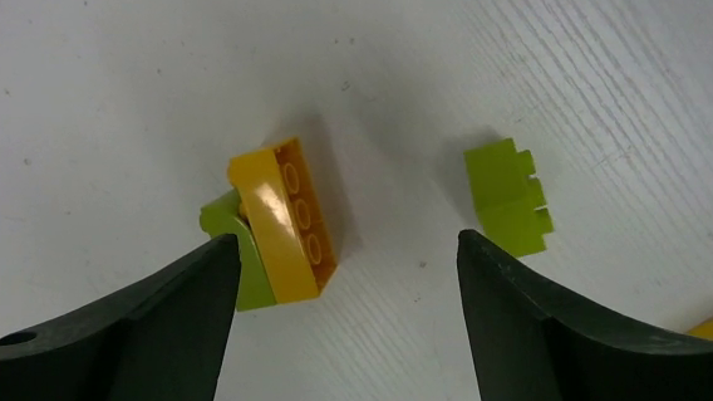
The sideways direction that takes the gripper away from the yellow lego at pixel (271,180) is right.
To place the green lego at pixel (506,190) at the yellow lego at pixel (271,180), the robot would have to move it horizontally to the left in the image.
